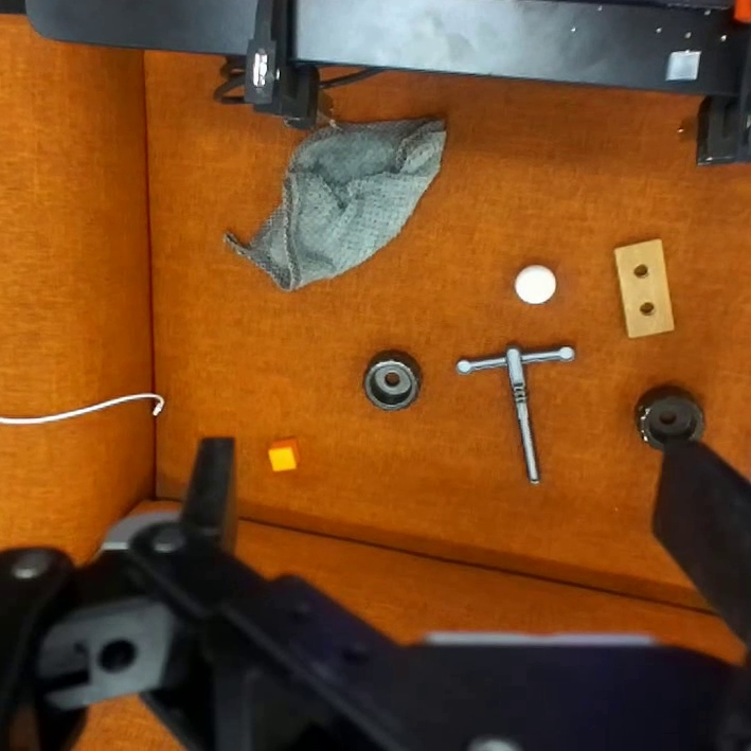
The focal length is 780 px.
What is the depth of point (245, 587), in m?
0.10
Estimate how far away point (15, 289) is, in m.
0.76
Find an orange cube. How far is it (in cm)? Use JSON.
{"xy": [284, 454], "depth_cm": 88.4}
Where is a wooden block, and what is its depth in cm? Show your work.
Location: (644, 288)
Endpoints: (637, 243), (651, 335)
Size in the image = √((651 − 637)² + (335 − 243)²) = 93 px
Real size ≈ 8.9 cm
Distance from the camera = focal length × real size ÷ size in the image = 780 × 8.9 ÷ 93 = 74.6 cm
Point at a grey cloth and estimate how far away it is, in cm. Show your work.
Location: (354, 200)
Endpoints: (273, 280), (406, 120)
Size in the image = √((406 − 273)² + (280 − 120)²) = 208 px
Real size ≈ 20.3 cm
Distance from the camera = focal length × real size ÷ size in the image = 780 × 20.3 ÷ 208 = 76.1 cm
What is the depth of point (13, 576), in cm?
10.4
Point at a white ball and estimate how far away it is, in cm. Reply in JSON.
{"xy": [534, 286], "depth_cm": 73.7}
